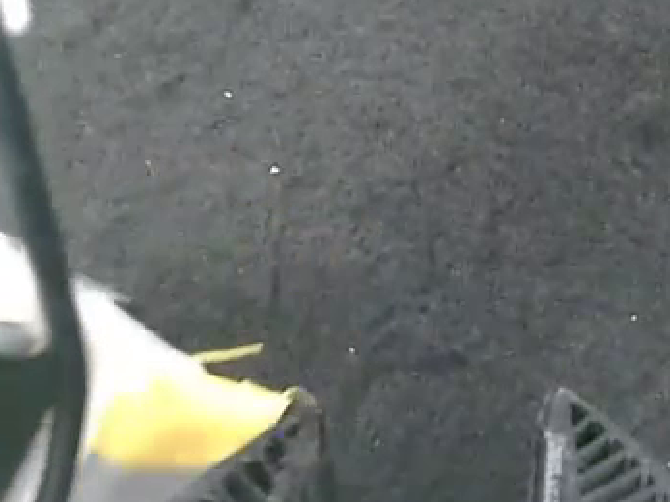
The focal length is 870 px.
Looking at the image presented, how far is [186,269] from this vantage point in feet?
0.631

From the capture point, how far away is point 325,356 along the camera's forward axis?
18.0cm

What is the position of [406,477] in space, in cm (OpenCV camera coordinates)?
(1.4, 4.4, 16.8)

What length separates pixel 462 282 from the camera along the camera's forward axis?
0.595ft

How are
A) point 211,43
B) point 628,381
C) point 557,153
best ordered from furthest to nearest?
point 211,43
point 557,153
point 628,381

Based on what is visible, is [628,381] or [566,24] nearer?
[628,381]

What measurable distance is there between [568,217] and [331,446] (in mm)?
69

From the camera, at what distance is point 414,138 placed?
0.196 m

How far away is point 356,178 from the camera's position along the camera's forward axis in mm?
194

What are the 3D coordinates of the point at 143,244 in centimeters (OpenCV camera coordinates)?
(-4.1, -0.1, 19.6)

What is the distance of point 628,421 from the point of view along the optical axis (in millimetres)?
165

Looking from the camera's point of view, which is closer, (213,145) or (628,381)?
(628,381)

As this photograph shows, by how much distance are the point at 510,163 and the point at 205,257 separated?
0.227 feet

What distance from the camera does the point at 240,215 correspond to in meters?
0.195

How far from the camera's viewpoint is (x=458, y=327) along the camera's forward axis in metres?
0.178

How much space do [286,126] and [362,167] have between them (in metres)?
0.020

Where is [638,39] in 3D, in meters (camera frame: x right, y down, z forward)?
(0.068, -0.048, 0.197)

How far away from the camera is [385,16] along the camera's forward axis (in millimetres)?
209

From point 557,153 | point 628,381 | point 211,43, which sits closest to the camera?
point 628,381

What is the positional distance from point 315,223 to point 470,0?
2.56 inches

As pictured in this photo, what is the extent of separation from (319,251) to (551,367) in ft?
0.180

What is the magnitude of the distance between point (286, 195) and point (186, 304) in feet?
0.105

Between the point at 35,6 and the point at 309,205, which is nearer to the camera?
the point at 309,205
